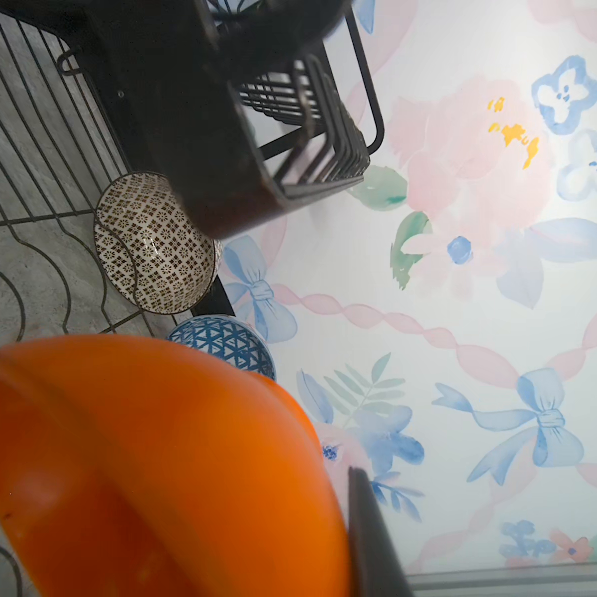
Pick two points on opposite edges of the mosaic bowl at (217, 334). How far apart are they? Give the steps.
Real size ≈ 8.8 cm
Opposite edges: (184, 321), (272, 357)
Apparent size = √((272 - 184)² + (357 - 321)²) = 95 px
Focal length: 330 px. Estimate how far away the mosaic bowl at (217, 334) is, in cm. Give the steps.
Depth = focal length · real size / apparent size = 330 · 8.8 / 95 = 30.6 cm
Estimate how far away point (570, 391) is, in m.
0.419
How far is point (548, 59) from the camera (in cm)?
32.6
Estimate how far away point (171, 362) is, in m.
0.076
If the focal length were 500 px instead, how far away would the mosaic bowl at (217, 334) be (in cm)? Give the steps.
Depth = focal length · real size / apparent size = 500 · 8.8 / 95 = 46.3 cm
